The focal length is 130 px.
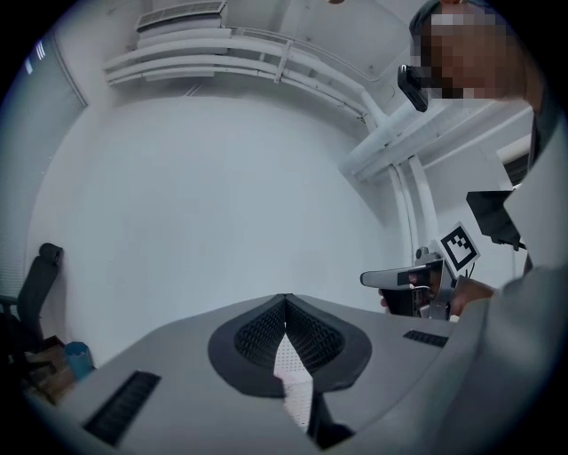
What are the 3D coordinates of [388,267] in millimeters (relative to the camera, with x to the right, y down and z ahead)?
(1004, 387, 1076)

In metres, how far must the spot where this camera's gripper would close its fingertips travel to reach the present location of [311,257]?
0.768

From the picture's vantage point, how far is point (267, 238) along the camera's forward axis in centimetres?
78.6

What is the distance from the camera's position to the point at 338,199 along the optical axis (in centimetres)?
102.9

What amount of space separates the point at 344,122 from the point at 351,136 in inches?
10.85

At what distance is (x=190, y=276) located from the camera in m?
0.611

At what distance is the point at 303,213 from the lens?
2.940 ft

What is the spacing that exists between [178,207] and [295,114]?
1.373 m

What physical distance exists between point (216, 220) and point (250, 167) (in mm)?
424

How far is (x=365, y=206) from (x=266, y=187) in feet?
2.977

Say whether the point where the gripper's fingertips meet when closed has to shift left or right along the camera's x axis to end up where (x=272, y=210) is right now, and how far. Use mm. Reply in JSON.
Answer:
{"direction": "left", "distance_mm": 85}

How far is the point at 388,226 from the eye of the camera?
1158mm

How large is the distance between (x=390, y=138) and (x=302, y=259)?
3.340ft

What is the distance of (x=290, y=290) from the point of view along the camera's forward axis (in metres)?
0.760

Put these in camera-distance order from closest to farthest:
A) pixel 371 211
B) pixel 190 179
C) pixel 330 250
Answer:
pixel 190 179, pixel 330 250, pixel 371 211

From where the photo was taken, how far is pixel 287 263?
2.597ft

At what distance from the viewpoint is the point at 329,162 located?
1.100m

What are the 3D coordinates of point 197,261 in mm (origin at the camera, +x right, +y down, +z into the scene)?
(-469, 183, 640)

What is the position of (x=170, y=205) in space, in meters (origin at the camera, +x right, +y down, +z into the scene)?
(-0.667, -0.131, 0.646)

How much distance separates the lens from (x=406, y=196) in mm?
804

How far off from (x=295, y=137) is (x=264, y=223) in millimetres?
842

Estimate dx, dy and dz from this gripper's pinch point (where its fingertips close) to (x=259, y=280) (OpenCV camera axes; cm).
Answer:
(-14.7, 24.3, 61.1)

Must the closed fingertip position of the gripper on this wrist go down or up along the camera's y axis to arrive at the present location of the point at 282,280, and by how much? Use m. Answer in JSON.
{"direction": "down", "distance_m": 0.257}

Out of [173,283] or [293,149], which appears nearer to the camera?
[173,283]

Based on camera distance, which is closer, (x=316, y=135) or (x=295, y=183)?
(x=295, y=183)

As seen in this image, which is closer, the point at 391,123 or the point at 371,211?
the point at 391,123

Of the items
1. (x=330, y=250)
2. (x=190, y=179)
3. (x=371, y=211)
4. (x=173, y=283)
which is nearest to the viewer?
(x=173, y=283)
